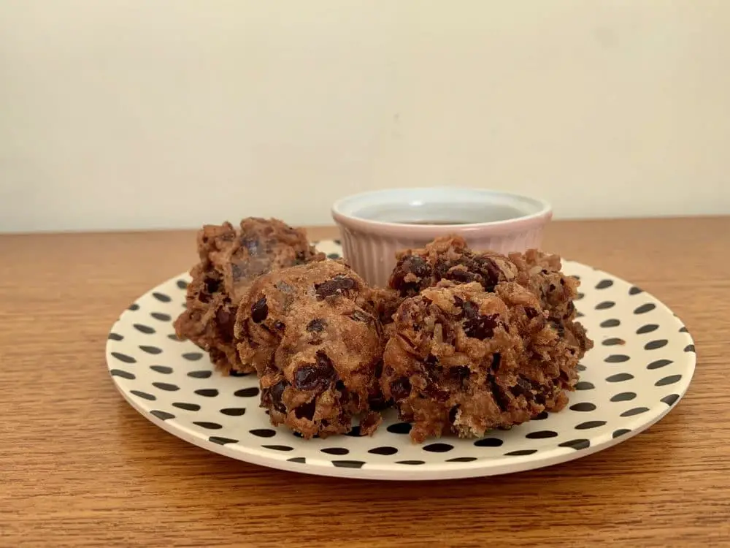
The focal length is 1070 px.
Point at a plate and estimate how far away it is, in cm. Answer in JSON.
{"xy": [247, 433], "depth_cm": 37.1}
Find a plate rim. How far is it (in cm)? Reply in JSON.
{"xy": [425, 467], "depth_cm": 32.9}
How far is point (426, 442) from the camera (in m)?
0.36
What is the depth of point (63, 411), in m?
0.40
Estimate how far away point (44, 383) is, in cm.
43.0
